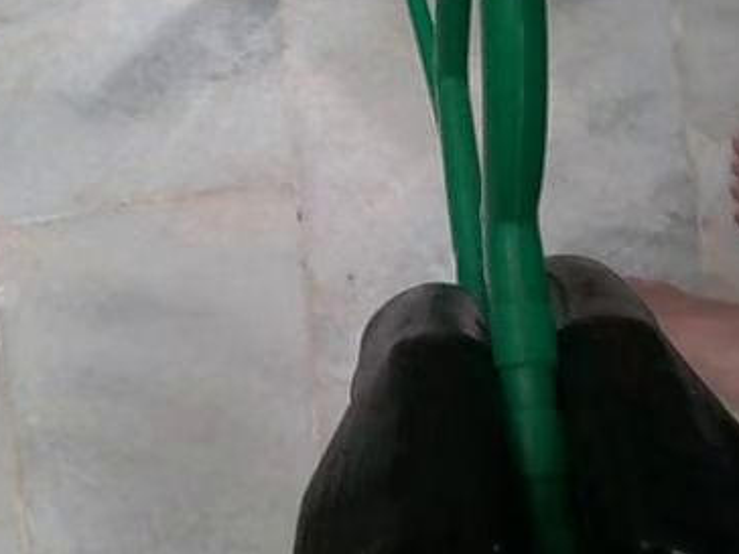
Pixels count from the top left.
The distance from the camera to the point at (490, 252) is 7 centimeters.
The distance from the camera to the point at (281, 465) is 65 centimeters.
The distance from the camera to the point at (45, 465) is 68 centimeters.
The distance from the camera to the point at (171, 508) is 66 centimeters.
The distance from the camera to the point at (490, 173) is 8 centimeters.
